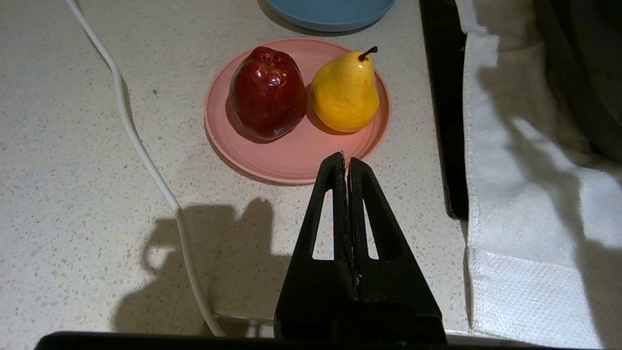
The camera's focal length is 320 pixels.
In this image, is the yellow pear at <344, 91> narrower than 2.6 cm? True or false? False.
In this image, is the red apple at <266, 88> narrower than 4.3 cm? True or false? False.
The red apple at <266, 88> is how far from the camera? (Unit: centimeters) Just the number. 27.2
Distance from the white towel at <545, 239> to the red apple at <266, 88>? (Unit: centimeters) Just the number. 28.9
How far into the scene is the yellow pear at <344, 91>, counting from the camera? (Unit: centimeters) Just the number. 29.2
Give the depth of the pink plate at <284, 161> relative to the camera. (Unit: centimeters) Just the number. 32.4
